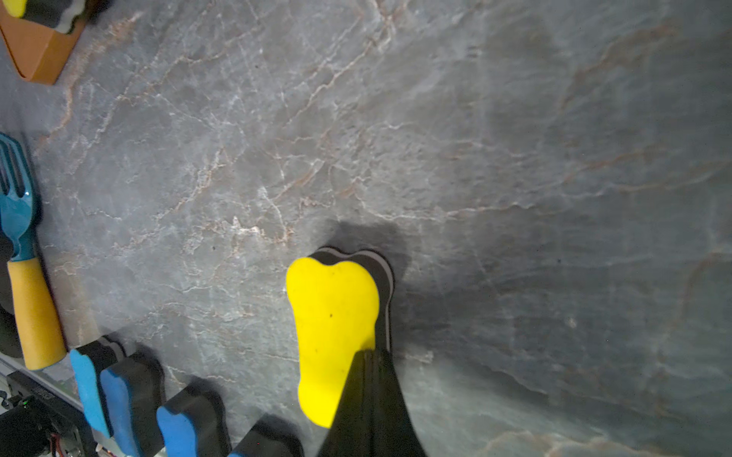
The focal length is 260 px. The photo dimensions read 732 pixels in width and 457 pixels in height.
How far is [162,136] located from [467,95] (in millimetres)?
161

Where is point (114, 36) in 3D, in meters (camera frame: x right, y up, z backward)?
(-0.144, 0.098, -0.145)

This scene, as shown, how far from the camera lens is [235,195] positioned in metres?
0.132

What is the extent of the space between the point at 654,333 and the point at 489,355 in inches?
1.90

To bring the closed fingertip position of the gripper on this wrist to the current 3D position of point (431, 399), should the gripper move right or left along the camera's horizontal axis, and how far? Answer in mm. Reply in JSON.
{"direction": "right", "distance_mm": 27}

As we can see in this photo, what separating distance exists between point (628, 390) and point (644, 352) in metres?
0.014

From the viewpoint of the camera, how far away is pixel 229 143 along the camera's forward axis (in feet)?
0.418

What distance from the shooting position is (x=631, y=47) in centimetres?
6.9

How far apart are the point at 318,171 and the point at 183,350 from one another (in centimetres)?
16.3

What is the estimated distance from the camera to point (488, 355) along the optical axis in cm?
9.9

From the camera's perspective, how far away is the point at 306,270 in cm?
9.8

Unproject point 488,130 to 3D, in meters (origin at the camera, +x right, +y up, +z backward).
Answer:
(0.040, 0.028, -0.085)

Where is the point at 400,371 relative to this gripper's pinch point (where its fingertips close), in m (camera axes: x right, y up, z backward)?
(0.014, -0.012, -0.020)

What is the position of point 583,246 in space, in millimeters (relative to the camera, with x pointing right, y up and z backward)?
(68, -7, -81)

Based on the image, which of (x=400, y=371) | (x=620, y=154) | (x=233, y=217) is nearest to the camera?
(x=620, y=154)

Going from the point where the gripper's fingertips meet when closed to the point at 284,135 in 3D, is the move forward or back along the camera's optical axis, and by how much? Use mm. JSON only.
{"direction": "forward", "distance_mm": 19}

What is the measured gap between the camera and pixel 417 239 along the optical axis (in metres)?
0.101

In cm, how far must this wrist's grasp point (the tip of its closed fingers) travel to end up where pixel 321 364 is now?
2.0

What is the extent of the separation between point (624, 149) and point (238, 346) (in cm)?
19.3

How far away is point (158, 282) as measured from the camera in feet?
0.573

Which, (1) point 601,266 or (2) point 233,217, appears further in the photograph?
(2) point 233,217

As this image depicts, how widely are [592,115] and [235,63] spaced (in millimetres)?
138

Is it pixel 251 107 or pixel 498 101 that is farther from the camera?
pixel 251 107

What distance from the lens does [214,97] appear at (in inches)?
4.95

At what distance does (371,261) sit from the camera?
9.8 centimetres

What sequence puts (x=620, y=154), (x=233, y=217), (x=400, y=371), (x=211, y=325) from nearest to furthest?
1. (x=620, y=154)
2. (x=400, y=371)
3. (x=233, y=217)
4. (x=211, y=325)
